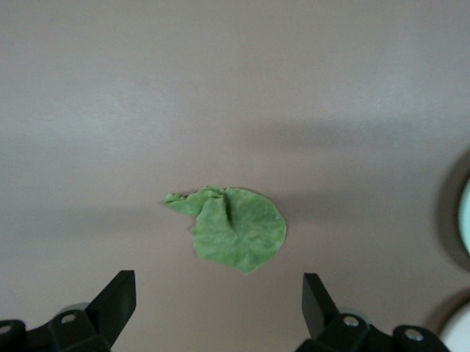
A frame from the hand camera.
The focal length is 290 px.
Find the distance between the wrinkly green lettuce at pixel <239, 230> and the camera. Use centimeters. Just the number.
34.8
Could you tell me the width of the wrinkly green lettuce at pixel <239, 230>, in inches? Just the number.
3.8
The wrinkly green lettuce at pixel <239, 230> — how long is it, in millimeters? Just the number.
151
